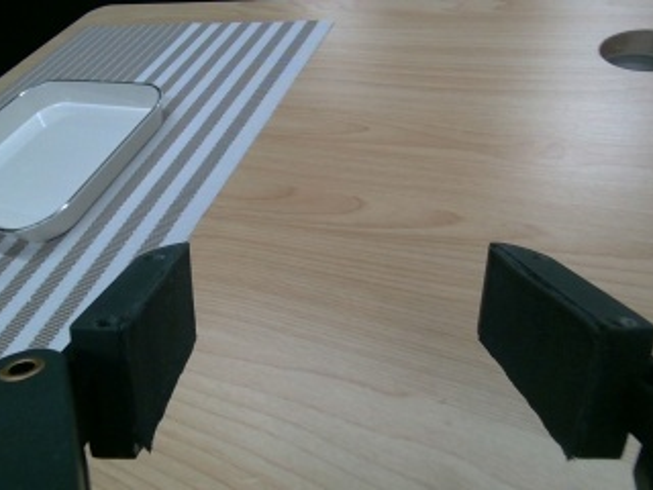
Query: How far off is point (551, 186) from whoever took this picture? (in centimetres)
Result: about 22.7 centimeters
Query: Find the real distance, not the image one, between point (551, 186) and point (492, 170). (in centimetres)
Result: about 3.0 centimeters
Query: Is point (198, 350) in excess of 10 centimeters from the lens? (Y/N)
Result: Y
Query: is point (323, 468) more distant from the lens than point (492, 170)
(Y/N)
Result: N
Query: Checking: how far is point (651, 421) from my camera right now? (in centimetres)
Result: about 6.6 centimeters
